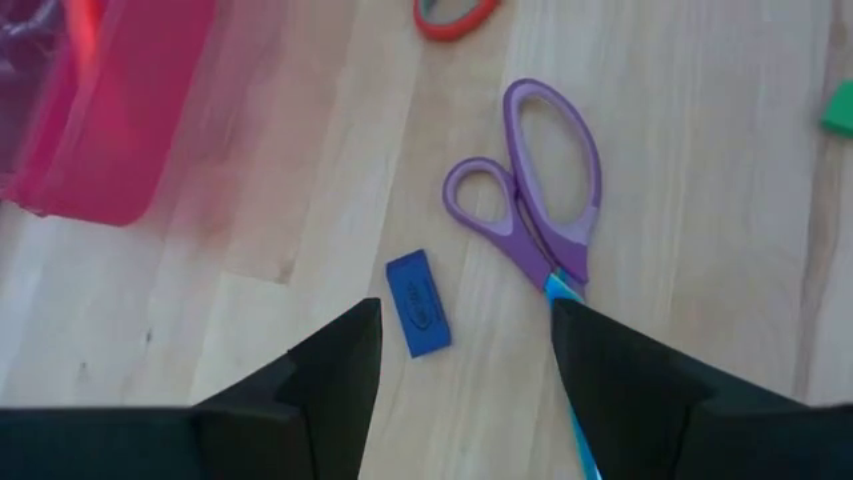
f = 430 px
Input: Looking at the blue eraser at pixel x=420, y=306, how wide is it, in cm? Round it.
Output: 2 cm.
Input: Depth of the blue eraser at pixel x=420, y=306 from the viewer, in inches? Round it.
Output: 8 in.
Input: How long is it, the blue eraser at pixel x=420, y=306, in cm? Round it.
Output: 5 cm.
